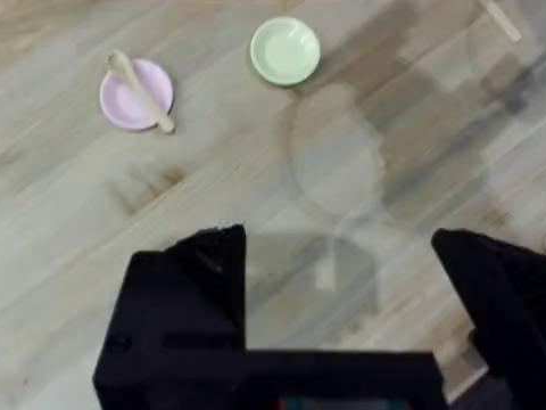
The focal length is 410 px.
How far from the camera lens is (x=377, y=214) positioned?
46.7 cm

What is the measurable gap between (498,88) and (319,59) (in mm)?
215

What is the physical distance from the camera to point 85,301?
0.42 m

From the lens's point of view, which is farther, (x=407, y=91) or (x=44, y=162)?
(x=407, y=91)

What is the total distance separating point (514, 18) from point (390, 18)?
15.3 cm

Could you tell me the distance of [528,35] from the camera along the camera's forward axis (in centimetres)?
52.0

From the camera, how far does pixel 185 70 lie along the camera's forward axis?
0.47 metres

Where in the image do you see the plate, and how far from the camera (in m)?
(126,96), 0.452 m

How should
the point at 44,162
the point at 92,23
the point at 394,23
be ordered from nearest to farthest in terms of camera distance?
the point at 44,162 → the point at 92,23 → the point at 394,23

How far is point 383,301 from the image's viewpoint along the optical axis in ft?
1.49

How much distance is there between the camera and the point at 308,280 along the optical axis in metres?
0.45

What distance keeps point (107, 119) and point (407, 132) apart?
1.112ft

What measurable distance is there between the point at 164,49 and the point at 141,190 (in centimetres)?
16.5

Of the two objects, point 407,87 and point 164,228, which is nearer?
point 164,228

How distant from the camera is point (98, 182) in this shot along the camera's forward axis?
438 mm

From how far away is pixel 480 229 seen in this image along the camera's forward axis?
47.9cm

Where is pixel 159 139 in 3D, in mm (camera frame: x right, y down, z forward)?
(-126, -72, 452)

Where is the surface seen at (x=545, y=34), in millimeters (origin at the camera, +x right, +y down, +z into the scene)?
(327, -204, 522)
